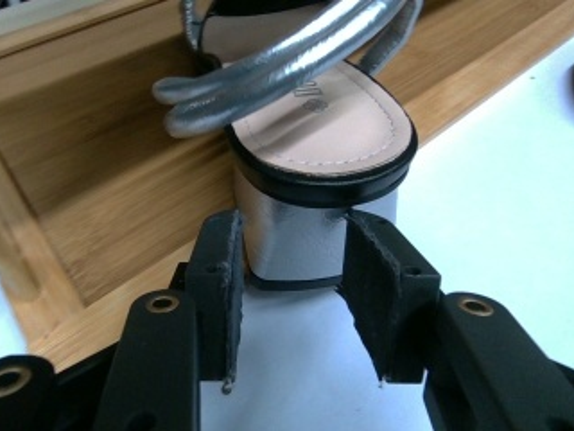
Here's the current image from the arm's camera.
Is the silver-strapped sandal at (x=316, y=135) at a shallower depth than the spot at (x=139, y=38)?
yes
Can you tell me whether the spot at (x=117, y=149) or the spot at (x=99, y=299) is closer to the camera?
the spot at (x=99, y=299)
Give the depth of the spot at (x=357, y=257) relative to the camera. Measure in centimetres.
9.3 cm
